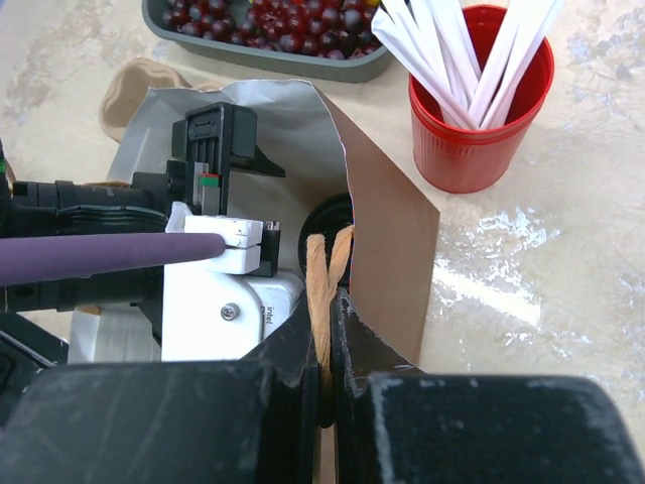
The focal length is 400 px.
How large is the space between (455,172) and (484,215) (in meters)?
0.08

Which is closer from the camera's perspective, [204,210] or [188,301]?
[188,301]

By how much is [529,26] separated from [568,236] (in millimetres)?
213

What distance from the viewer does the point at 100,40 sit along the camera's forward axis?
597 mm

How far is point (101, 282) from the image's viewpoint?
0.561ft

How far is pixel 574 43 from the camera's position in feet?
1.42

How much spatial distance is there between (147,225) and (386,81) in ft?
1.26

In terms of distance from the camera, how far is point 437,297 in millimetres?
421

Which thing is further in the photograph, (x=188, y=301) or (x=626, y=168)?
(x=626, y=168)

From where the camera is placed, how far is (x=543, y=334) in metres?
0.39

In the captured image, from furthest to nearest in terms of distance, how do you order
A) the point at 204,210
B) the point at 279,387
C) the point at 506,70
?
1. the point at 506,70
2. the point at 204,210
3. the point at 279,387

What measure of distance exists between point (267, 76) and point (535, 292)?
0.41m

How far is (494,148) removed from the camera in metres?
0.32

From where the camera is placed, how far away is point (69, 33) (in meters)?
0.61

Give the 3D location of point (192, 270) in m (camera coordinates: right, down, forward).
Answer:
(-0.043, 0.007, 0.125)

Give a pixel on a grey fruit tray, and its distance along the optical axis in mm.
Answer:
[272,58], 448 mm

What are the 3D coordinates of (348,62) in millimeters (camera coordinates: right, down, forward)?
(19, -199, 423)

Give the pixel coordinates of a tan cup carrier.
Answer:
(141,87)

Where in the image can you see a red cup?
[463, 157]

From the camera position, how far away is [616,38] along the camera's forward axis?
0.42 m
